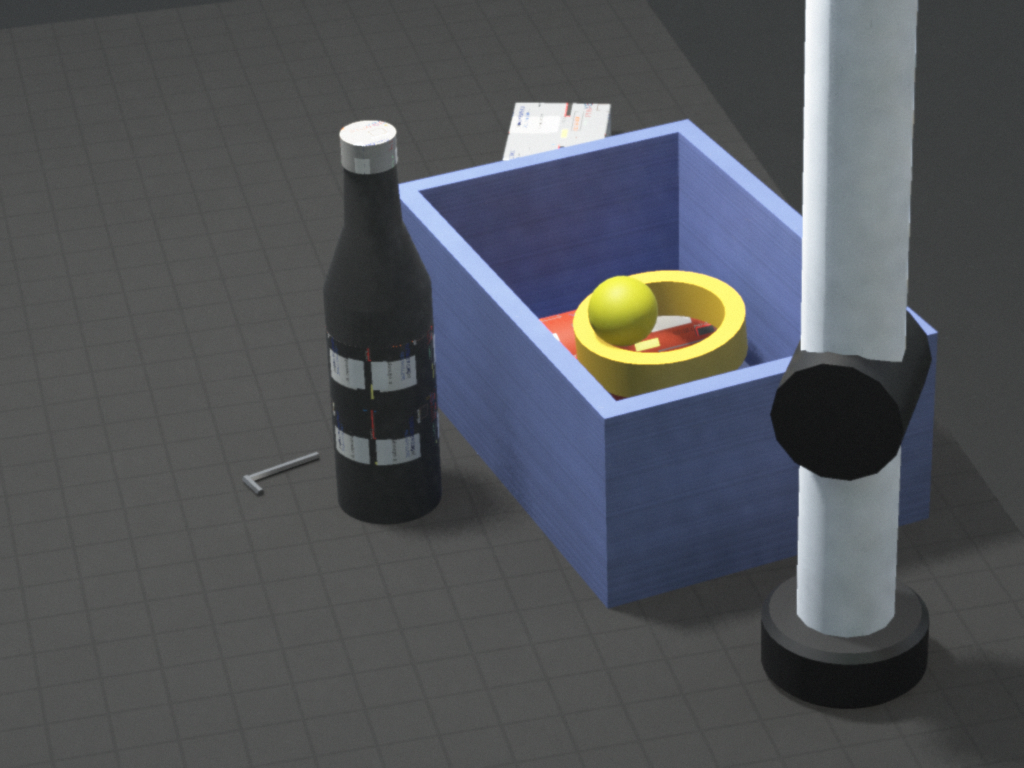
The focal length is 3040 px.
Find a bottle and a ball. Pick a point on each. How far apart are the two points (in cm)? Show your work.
Bottle: pixel (380, 344), depth ≈ 166.0 cm
Ball: pixel (622, 311), depth ≈ 170.0 cm
Difference in the image plane ≈ 13.5 cm
Depth difference = 170.0 - 166.0 = 4.0 cm
Straight-line distance = sqrt(difference in the image plane^2 + depth difference^2) = sqrt(13.5^2 + 4.0^2) = 14.1 cm
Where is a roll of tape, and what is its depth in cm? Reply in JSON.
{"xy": [676, 364], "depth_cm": 169.5}
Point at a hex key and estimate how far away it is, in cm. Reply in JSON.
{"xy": [277, 470], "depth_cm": 176.8}
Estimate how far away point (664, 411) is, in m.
1.595
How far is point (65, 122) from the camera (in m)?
2.189
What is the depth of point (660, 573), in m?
1.646
